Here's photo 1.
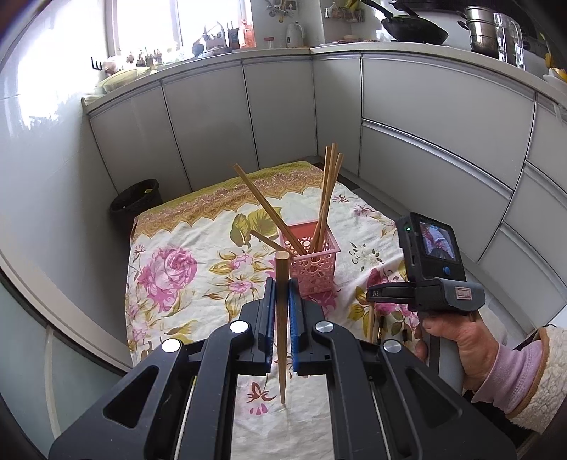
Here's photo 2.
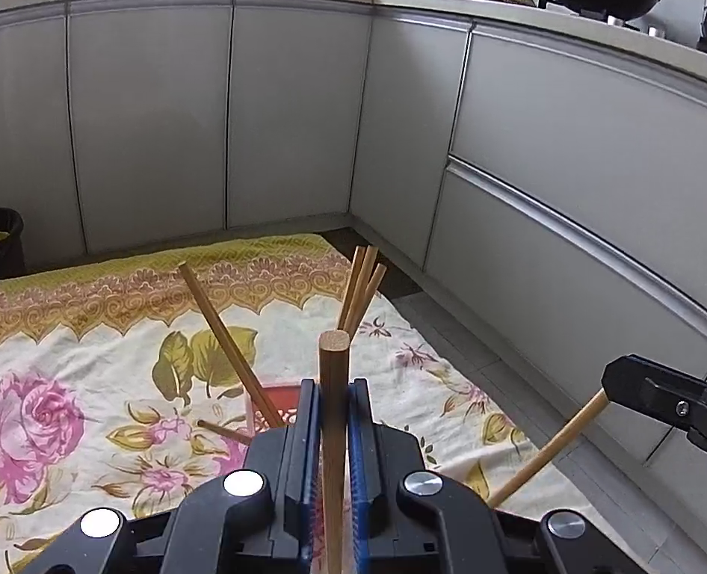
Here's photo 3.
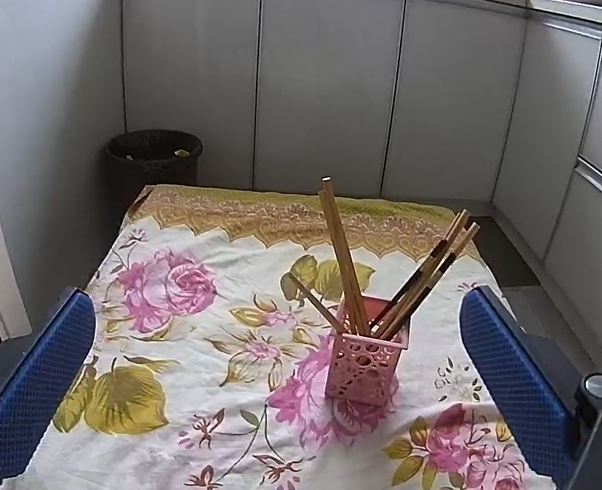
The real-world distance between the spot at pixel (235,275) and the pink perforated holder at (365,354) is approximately 27.7 centimeters.
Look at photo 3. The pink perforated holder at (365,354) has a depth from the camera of 44.9 centimeters.
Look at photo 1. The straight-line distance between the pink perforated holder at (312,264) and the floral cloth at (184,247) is 31.2 centimeters.
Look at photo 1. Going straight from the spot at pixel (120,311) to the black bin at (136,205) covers 41.2 centimeters.
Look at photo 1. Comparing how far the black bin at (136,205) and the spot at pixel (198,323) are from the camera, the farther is the black bin at (136,205).
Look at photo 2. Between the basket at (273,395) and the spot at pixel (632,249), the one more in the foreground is the basket at (273,395).
